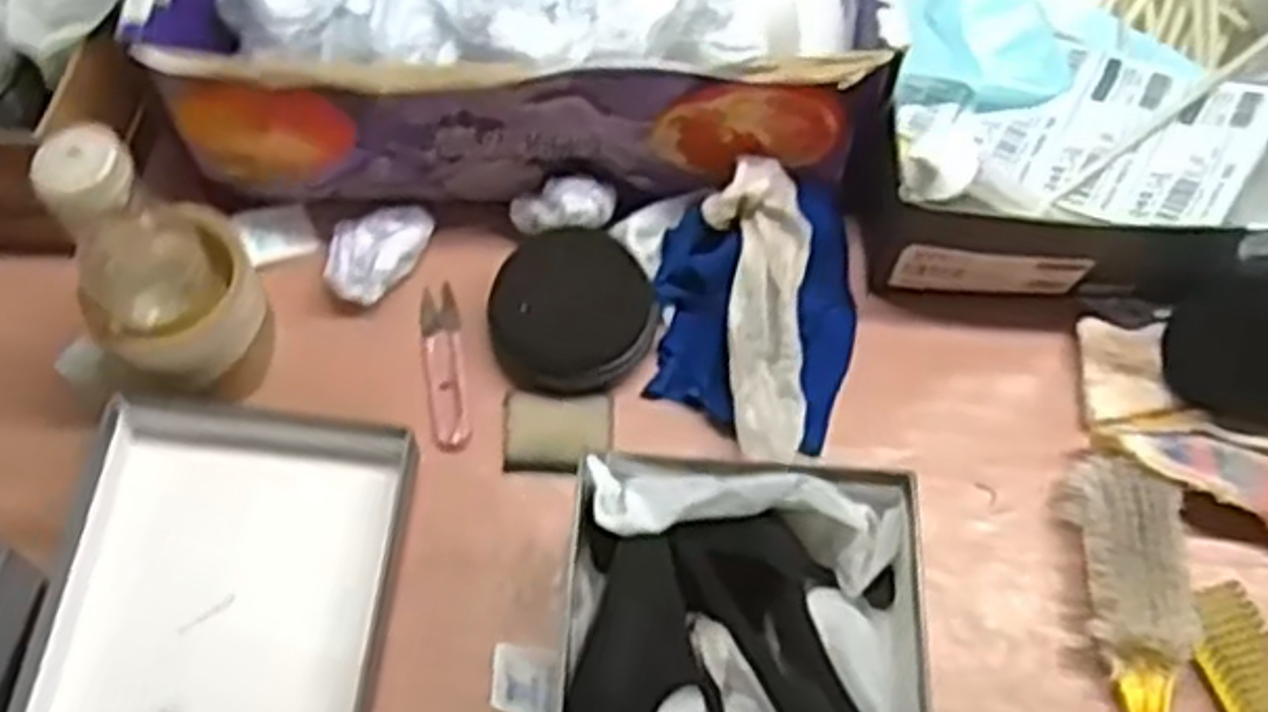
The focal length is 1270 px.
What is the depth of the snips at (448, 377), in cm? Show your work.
Endpoints: (436, 284), (452, 452)
Physical size ~ 9.6 cm
Apparent size = sqrt((452 - 436)**2 + (452 - 284)**2) = 169 px
Distance = focal length * physical size / apparent size = 1270 * 9.6 / 169 = 72.1 cm
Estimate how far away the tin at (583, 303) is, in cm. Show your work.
Endpoints: (486, 312), (659, 312)
Physical size ~ 9.7 cm
Apparent size = 659 - 486 = 173 px
Distance = focal length * physical size / apparent size = 1270 * 9.7 / 173 = 71.2 cm
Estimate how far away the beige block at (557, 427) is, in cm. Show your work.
Endpoints: (502, 432), (613, 432)
Physical size ~ 6.0 cm
Apparent size = 613 - 502 = 111 px
Distance = focal length * physical size / apparent size = 1270 * 6.0 / 111 = 68.6 cm
